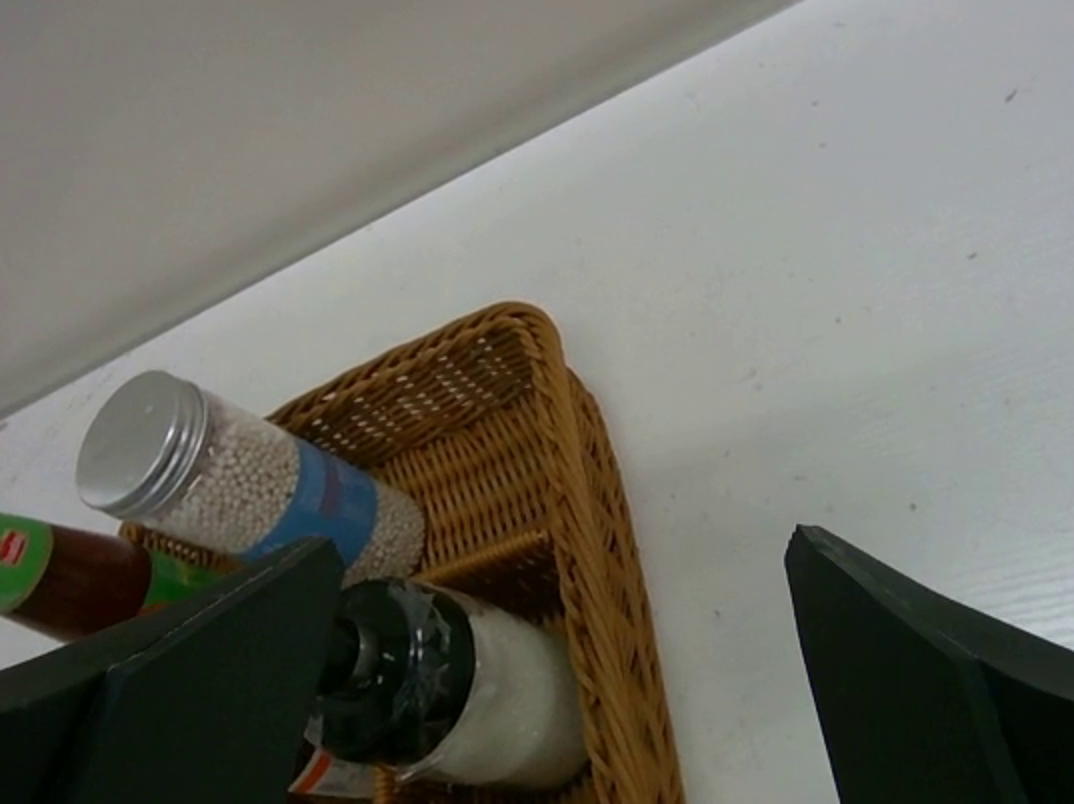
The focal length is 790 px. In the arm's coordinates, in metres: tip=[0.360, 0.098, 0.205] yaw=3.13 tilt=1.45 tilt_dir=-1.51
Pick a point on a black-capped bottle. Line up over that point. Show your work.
Black-capped bottle: at (455, 691)
Spot straight below the gripper: (819, 730)
Offset right in the picture ≈ -0.085 m
Offset up in the picture ≈ 0.002 m
Picture right, in the arm's axes = (cos(yaw), sin(yaw)) = (cos(3.13), sin(3.13)) = (-1.000, 0.012)
Picture up, in the arm's axes = (-sin(yaw), cos(yaw)) = (-0.012, -1.000)
Move = offset right × picture right + offset up × picture up = -0.085 × (-1.000, 0.012) + 0.002 × (-0.012, -1.000) = (0.085, -0.003) m
Target = tip + move = (0.360, 0.098) + (0.085, -0.003) = (0.445, 0.095) m
Length of the move = √(0.085² + (-0.003)²) = 0.085 m
Lined up before moving (within 0.02 m)? 0.085 ≥ 0.02, so no
